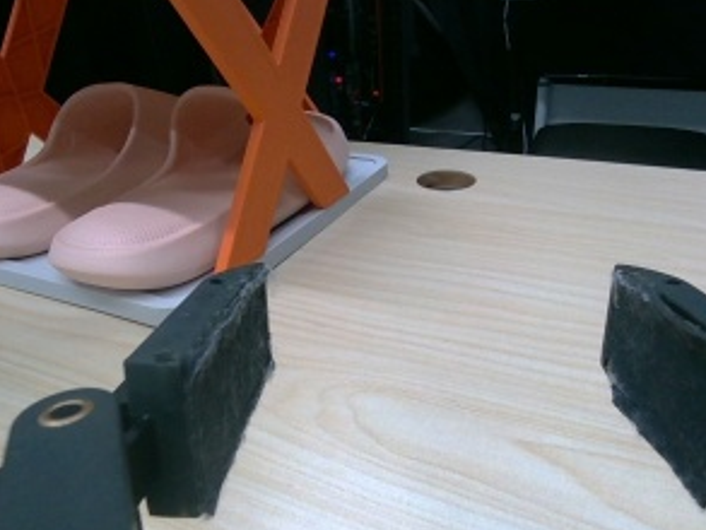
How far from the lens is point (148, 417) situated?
68 millimetres

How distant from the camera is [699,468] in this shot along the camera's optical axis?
68mm

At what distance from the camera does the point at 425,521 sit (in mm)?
167

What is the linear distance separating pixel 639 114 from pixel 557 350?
1801 millimetres

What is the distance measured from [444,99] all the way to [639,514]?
2210 millimetres

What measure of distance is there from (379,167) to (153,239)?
0.699 feet

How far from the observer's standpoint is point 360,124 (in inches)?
87.22

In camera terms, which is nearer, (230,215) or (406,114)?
(230,215)

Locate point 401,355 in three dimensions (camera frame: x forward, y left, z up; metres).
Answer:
(0.241, -0.023, -0.042)

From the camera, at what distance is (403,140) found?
5.948ft

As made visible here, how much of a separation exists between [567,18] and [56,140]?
0.77 metres

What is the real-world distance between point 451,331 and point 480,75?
2.08 meters

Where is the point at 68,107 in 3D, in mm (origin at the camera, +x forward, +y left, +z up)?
(407, 212, 119)

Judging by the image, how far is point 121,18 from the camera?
1.49 m

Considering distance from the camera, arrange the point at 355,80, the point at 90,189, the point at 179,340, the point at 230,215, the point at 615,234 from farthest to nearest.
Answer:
the point at 355,80
the point at 90,189
the point at 615,234
the point at 230,215
the point at 179,340

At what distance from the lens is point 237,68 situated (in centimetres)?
26.2

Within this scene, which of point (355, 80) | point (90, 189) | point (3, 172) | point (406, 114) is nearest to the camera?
point (90, 189)

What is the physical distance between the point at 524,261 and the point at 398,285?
0.08 meters

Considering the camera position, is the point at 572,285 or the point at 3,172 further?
the point at 3,172

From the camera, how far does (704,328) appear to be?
0.229ft

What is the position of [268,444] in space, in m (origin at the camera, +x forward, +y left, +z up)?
(0.202, 0.031, -0.068)

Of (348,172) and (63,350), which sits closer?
(63,350)

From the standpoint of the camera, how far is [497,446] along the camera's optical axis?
0.623 ft
